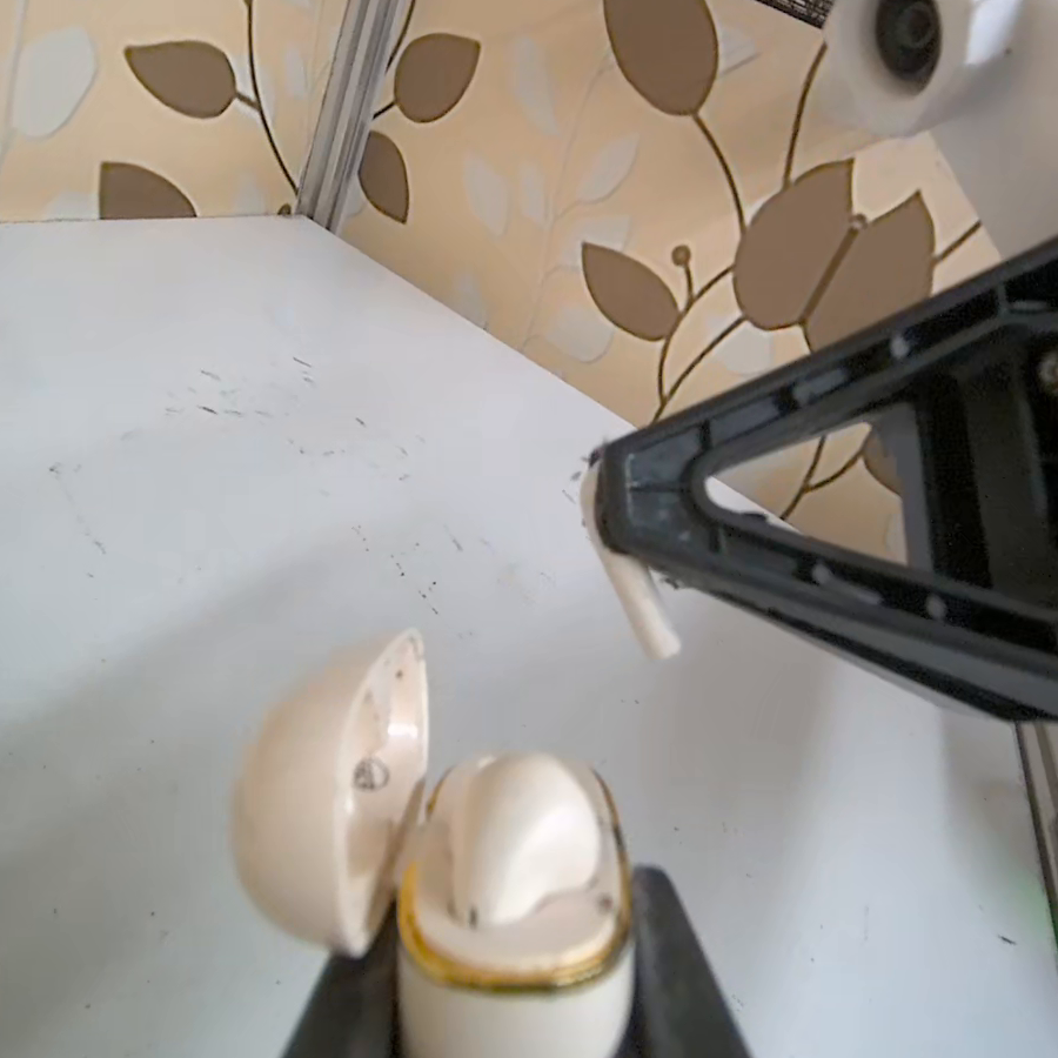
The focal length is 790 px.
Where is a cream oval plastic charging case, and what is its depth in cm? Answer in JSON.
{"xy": [500, 865], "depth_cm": 7.9}
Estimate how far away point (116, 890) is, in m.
0.220
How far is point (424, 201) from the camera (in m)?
0.770
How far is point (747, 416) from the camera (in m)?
0.137
